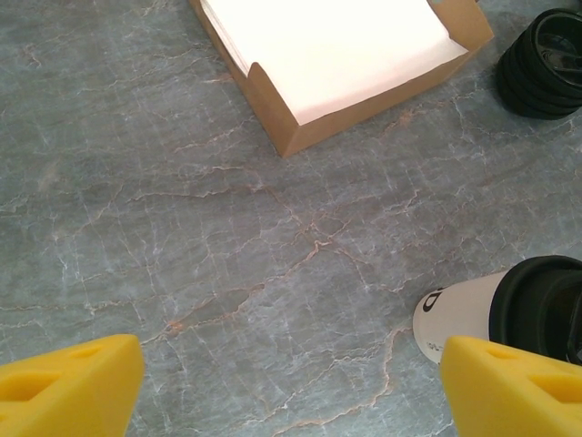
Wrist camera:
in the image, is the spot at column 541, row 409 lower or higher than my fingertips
The spot at column 541, row 409 is lower in the image.
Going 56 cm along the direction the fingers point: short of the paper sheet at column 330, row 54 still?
No
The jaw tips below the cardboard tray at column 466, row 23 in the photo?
Yes.
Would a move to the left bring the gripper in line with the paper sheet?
No
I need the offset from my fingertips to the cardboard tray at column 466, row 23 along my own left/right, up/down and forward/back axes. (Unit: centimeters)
The fingertips need to go 15.8 cm right, 9.2 cm up and 30.3 cm forward.
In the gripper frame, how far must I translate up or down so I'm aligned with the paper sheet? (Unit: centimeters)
6.6 cm up in the tool frame.
